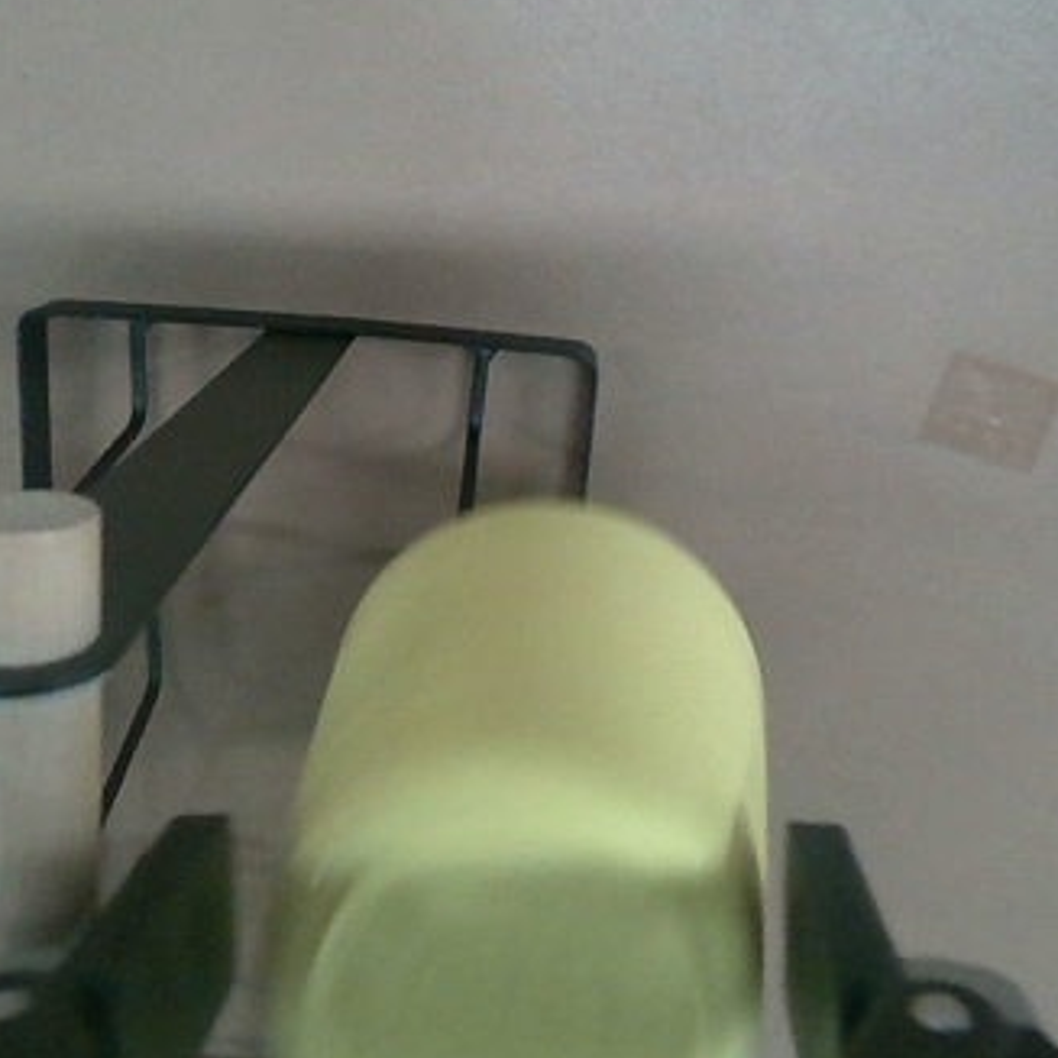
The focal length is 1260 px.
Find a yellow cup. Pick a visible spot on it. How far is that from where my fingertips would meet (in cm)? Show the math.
Where the fingertips would meet: pixel (517, 875), depth: about 16.4 cm
Yellow cup: pixel (516, 933), depth: about 12.6 cm
Forward = object depth - fingertip depth = 12.6 - 16.4 = -3.8 cm
Right of the fingertips: about 0.2 cm
Down from the fingertips: about -0.8 cm
Straight-line distance = sqrt(forward^2 + right^2 + down^2) = sqrt((-3.8)^2 + 0.2^2 + (-0.8)^2) = 3.9 cm
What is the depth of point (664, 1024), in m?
0.126
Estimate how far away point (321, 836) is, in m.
0.134
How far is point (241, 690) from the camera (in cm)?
31.7
